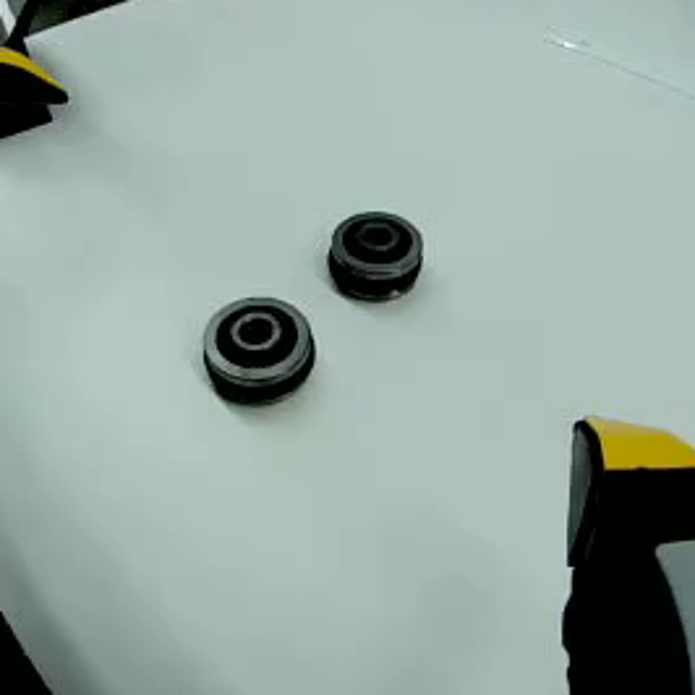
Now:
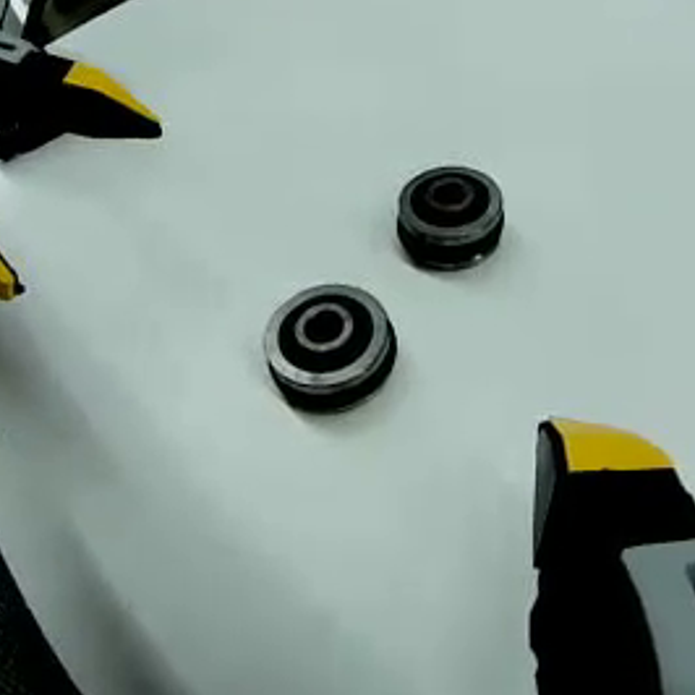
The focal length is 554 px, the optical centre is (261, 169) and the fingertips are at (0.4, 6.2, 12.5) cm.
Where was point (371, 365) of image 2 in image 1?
[293, 368]
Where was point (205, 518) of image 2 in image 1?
[135, 482]
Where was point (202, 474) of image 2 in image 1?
[135, 443]
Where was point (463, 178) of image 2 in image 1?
[391, 225]
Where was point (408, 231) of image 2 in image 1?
[338, 262]
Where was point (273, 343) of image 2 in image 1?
[210, 339]
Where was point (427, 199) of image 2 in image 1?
[357, 238]
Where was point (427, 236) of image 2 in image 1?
[353, 269]
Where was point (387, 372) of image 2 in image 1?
[306, 376]
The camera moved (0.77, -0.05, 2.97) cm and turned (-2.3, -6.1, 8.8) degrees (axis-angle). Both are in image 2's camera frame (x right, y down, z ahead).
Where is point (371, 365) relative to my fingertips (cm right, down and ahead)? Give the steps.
In image 1: (293, 368)
Lens distortion: small
Corrected for the turn = (293, 368) rotated by (2.3, 6.1, -8.8) degrees = (380, 334)
Shift in y = 334 − 365 = -31 px
Pixels from centre = 334 − 169 = 165 px
Depth = (focal length × move down − pixels from centre × move ahead) ÷ shift = (554 × (-0.05) − 165 × 2.97) ÷ (-31) = (-27.7 − 490.05) ÷ (-31) = -517.75 ÷ (-31) = 16.7 cm
Right of the camera ≈ 3.5 cm
Down from the camera ≈ 6.3 cm
Offset = (right, down, depth) − fingertips = (3.5, 6.3, 16.7) − (0.4, 6.2, 12.5) = (3.1, 0.1, 4.2) cm
Between the fingers? no
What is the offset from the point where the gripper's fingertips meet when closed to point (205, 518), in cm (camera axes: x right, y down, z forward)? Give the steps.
In image 1: (135, 482)
Lens distortion: large, but it mostly cancels out here
Corrected for the turn = (135, 482) rotated by (2.3, 6.1, -8.8) degrees = (243, 460)
Shift in y = 460 − 518 = -58 px
Pixels from centre = 460 − 169 = 291 px
Depth = (focal length × move down − pixels from centre × move ahead) ÷ shift = (554 × (-0.05) − 291 × 2.97) ÷ (-58) = (-27.7 − 864.27) ÷ (-58) = -891.97 ÷ (-58) = 15.4 cm
Right of the camera ≈ -1.8 cm
Down from the camera ≈ 11.4 cm
Offset = (right, down, depth) − fingertips = (-1.8, 11.4, 15.4) − (0.4, 6.2, 12.5) = (-2.2, 5.2, 2.9) cm
Between the fingers? no
